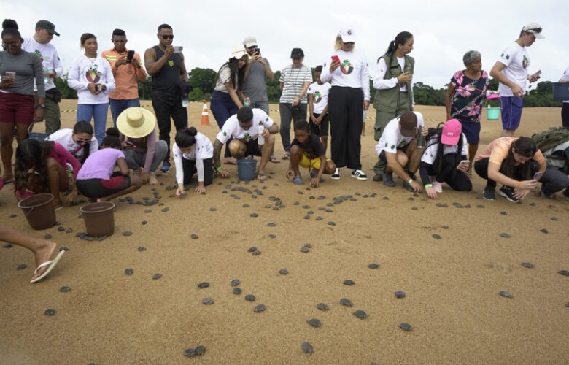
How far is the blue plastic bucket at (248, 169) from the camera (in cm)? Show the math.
Endpoints: (247, 158), (247, 181)
True span ≈ 33.6 cm
Span in the image = 181 - 158 = 23 px
Focal length ≈ 390 px
Depth = focal length * true span / span in the image = 390 * 33.6 / 23 = 569.7 cm
